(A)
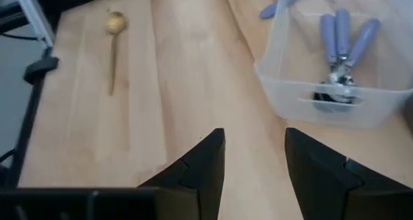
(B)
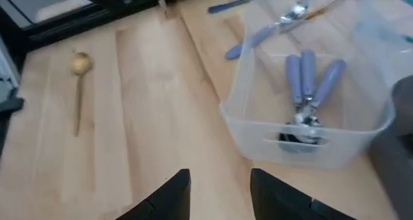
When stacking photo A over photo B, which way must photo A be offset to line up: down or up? Down.
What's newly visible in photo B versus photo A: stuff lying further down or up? Up.
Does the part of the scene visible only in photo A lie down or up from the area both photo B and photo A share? Down.
